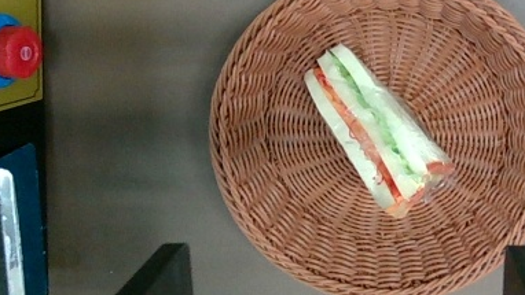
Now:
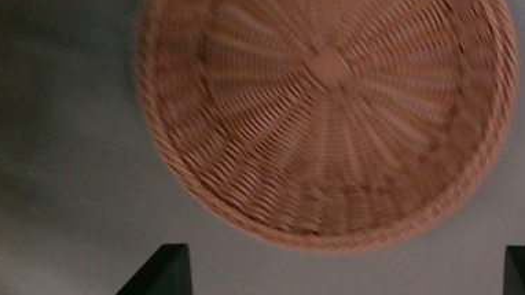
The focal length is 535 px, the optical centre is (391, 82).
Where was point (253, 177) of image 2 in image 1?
[350, 249]
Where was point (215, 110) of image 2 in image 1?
[297, 201]
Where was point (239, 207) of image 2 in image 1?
[348, 280]
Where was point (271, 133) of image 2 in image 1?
[353, 205]
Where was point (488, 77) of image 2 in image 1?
out of view
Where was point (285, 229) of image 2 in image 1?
[394, 287]
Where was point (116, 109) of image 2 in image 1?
[211, 228]
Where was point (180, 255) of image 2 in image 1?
on the gripper
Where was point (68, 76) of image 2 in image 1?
[162, 213]
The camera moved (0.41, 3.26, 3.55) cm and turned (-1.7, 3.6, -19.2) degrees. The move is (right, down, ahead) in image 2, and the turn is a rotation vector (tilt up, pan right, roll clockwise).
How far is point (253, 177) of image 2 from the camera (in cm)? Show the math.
Match in image 1: (350, 249)
Lens distortion: small
Corrected for the turn = (350, 249) rotated by (1.7, -3.6, 19.2) degrees = (267, 205)
Shift in y = 205 - 177 = 28 px
Pixels from centre = 205 - 82 = 123 px
Depth = (focal length × move down - pixels from centre × move ahead) / shift = (535 × 3.26 - 123 × 3.55) / 28 = (1744.1 - 436.65) / 28 = 1307.45 / 28 = 46.7 cm
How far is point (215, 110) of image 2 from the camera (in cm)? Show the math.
Match in image 1: (297, 201)
Lens distortion: small
Corrected for the turn = (297, 201) rotated by (1.7, -3.6, 19.2) degrees = (231, 143)
Shift in y = 143 - 110 = 33 px
Pixels from centre = 143 - 82 = 61 px
Depth = (focal length × move down - pixels from centre × move ahead) / shift = (535 × 3.26 - 61 × 3.55) / 33 = (1744.1 - 216.55) / 33 = 1527.55 / 33 = 46.3 cm
